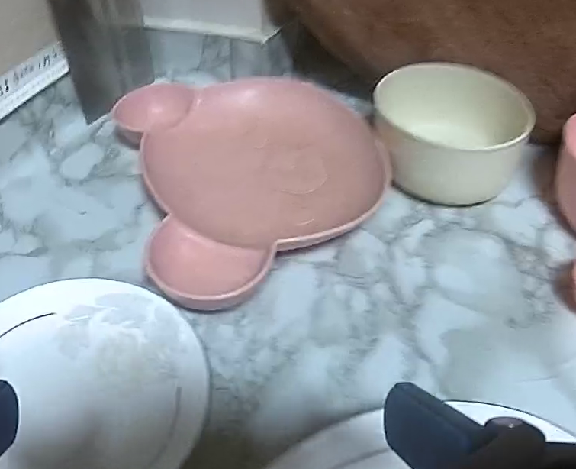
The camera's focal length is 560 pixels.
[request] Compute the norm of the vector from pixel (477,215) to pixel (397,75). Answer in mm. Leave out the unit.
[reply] 116
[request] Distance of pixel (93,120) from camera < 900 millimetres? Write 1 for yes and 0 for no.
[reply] 1
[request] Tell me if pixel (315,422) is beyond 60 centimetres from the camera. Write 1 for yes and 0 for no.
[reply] 0
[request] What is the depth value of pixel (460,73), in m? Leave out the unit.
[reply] 0.404
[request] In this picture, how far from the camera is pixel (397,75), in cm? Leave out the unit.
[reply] 40.0
